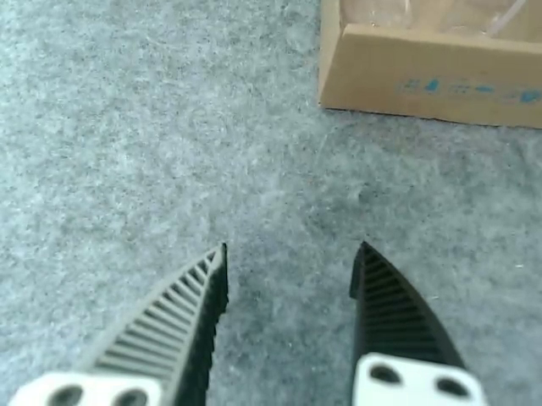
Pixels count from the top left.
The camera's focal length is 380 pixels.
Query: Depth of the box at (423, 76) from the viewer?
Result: The depth is 0.178 metres.
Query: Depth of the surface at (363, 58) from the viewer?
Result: The depth is 0.171 metres.
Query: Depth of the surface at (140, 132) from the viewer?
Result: The depth is 0.195 metres.
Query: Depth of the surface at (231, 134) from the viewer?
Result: The depth is 0.197 metres.
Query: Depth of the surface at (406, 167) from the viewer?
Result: The depth is 0.193 metres.
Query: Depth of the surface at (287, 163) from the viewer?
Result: The depth is 0.192 metres.
